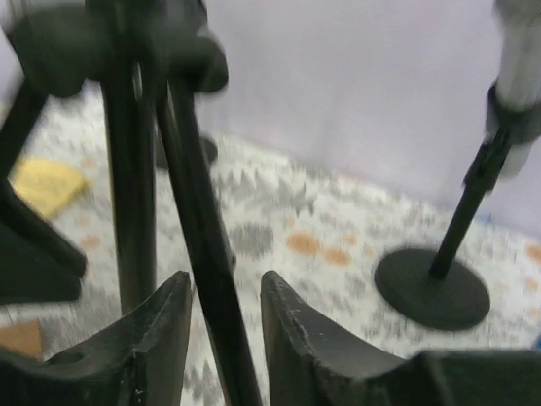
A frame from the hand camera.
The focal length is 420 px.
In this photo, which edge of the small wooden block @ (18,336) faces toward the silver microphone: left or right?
Right
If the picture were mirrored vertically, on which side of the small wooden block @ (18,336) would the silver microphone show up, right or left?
Right
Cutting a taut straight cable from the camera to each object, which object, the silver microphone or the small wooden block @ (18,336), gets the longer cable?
The small wooden block
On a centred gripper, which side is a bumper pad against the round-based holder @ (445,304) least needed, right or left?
Left
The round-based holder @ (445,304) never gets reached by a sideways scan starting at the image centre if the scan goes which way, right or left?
Left
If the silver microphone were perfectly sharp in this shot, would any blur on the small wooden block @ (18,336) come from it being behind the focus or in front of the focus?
Behind the focus
